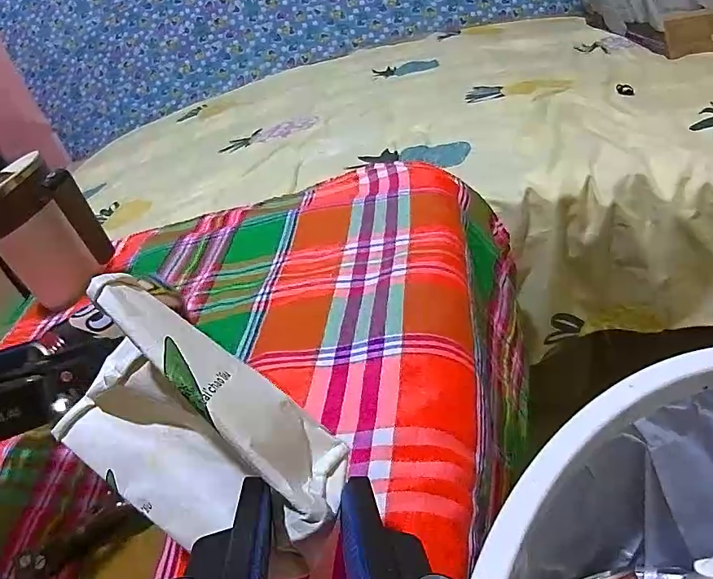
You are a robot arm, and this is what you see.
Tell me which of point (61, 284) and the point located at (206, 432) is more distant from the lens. point (61, 284)
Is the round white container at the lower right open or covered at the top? Open at the top
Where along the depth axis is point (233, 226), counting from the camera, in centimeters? 39.7
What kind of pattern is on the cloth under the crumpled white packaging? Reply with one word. Plaid
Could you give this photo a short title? Gripper Picking Up Crumpled Wrapper
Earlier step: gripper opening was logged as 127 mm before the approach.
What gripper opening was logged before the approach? 127 mm
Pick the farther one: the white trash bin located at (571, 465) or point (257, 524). white trash bin located at (571, 465)
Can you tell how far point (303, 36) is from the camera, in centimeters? 125.4
